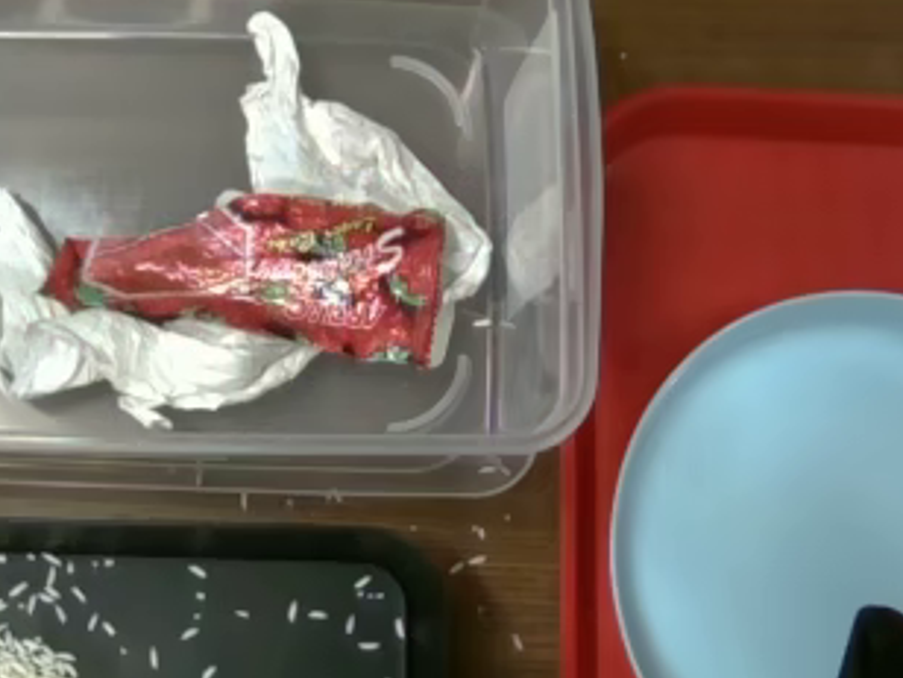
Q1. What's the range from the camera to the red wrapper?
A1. The red wrapper sits about 32.0 cm away.

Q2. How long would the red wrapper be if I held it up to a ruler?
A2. About 13.7 cm.

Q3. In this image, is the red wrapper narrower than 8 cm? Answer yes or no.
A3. Yes

